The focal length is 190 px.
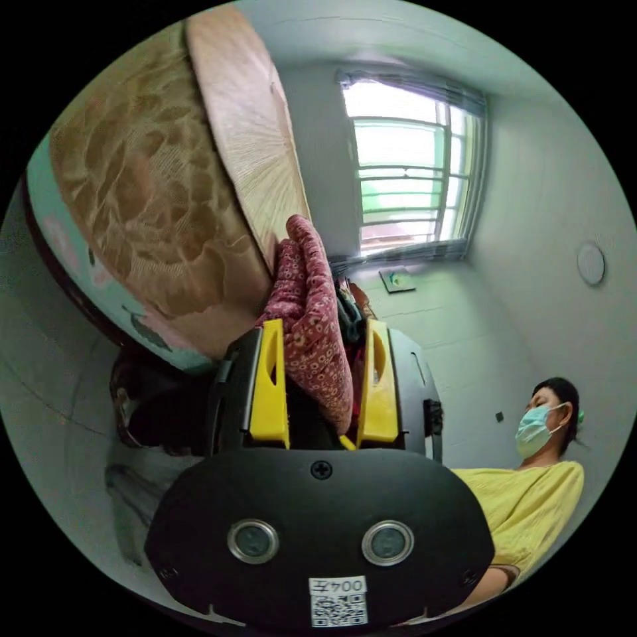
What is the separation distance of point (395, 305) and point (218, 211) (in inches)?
101.10

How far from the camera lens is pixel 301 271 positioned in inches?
10.53

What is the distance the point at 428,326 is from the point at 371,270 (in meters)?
1.263

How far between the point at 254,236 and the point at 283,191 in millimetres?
372

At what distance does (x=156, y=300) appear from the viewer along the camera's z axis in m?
0.170

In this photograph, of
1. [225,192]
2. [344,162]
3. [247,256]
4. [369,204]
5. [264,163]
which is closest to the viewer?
[225,192]

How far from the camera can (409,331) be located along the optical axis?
2.199 meters

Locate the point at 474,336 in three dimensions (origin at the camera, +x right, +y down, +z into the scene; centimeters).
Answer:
(201.4, 15.5, 195.6)

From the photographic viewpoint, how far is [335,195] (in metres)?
1.995

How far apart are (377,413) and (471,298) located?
3171mm

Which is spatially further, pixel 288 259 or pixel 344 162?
pixel 344 162

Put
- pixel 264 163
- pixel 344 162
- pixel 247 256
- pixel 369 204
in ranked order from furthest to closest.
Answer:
pixel 369 204 → pixel 344 162 → pixel 264 163 → pixel 247 256

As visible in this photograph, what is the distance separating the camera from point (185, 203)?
127 mm

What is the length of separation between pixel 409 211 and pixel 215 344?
9.903 ft

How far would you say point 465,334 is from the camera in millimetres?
2006

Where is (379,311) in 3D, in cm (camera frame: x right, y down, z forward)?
(80.1, -17.9, 244.9)

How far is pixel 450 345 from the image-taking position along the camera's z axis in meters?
1.983

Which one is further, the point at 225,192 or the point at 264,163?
the point at 264,163

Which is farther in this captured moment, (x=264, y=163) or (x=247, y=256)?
(x=264, y=163)

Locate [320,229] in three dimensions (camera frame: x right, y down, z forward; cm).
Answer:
(0.5, -128.5, 233.7)

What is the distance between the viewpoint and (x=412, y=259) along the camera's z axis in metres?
2.773

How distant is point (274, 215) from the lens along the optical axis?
0.333 metres

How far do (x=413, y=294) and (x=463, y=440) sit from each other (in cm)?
198.7
